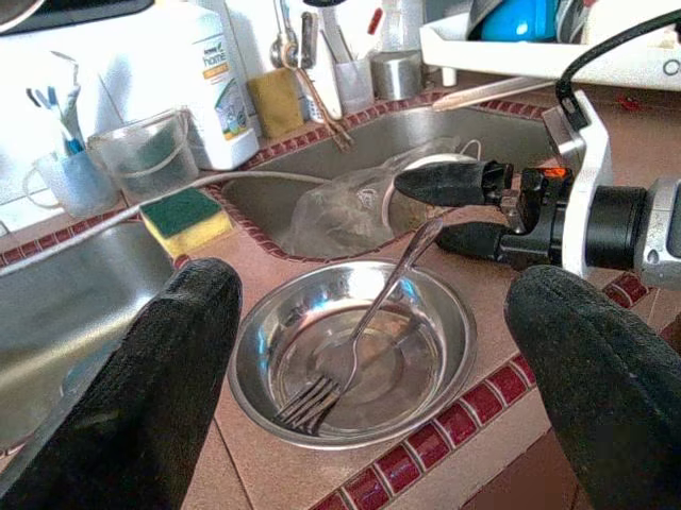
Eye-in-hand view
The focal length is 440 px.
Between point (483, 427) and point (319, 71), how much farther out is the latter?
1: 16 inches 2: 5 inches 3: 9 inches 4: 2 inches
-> 1
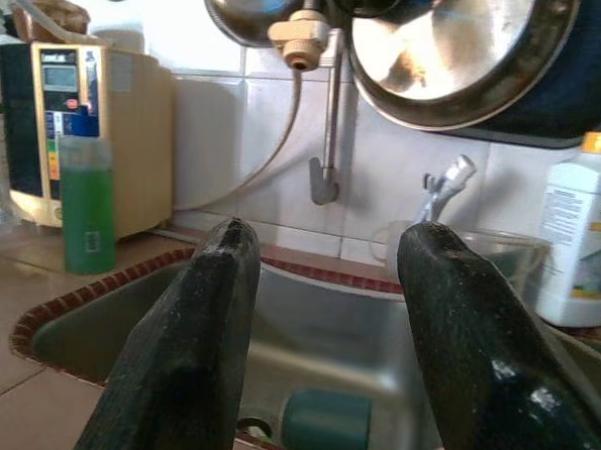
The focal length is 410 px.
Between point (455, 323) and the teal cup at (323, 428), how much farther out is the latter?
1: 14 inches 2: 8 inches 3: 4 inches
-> 1
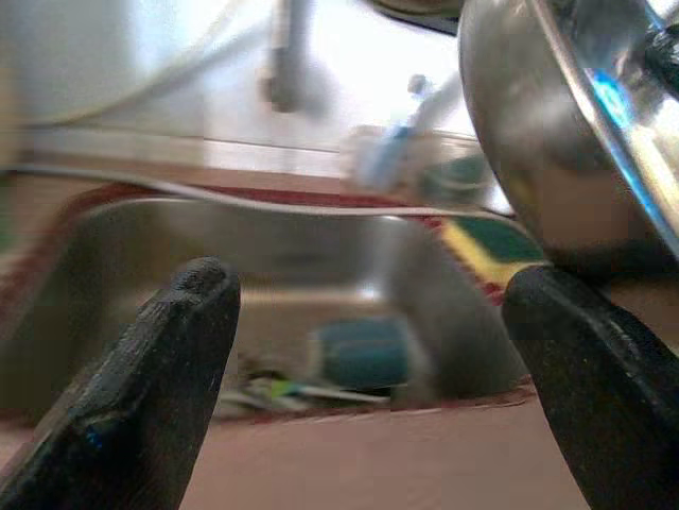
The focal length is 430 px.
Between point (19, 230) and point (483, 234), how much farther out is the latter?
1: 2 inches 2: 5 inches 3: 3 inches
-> 3
